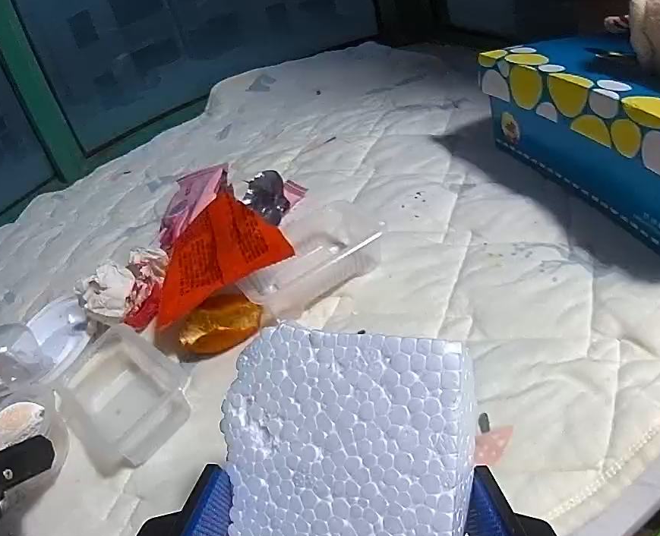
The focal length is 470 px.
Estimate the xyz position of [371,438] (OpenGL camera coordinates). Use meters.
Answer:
(0.009, -0.038, -0.099)

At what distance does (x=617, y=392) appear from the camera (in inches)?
6.85

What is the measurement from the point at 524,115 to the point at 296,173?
7.97 inches

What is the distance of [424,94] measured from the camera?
0.51 metres

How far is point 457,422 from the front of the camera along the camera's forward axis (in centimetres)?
9.6

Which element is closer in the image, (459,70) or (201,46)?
(459,70)

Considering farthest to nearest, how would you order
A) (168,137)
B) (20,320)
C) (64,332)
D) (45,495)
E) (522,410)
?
(168,137)
(20,320)
(64,332)
(45,495)
(522,410)

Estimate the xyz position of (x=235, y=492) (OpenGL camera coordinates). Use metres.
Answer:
(-0.024, -0.055, -0.105)

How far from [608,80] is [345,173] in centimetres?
22.3

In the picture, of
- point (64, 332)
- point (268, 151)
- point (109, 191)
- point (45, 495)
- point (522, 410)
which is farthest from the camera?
point (109, 191)

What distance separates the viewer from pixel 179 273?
27.0cm

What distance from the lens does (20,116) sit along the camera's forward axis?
1.933 feet

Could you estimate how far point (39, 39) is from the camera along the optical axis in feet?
1.79

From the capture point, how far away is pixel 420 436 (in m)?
0.10

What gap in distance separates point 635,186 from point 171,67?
677 millimetres

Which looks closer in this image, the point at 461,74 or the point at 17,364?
the point at 17,364

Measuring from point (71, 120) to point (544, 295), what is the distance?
71.1cm

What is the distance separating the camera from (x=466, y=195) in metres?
0.32

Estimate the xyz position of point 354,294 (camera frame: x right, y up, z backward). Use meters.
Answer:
(0.014, -0.015, -0.270)

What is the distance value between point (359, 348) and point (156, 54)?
71.2cm

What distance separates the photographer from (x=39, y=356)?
27.4cm

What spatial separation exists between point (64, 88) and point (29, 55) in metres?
0.09

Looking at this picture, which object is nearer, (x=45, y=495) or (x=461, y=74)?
(x=45, y=495)
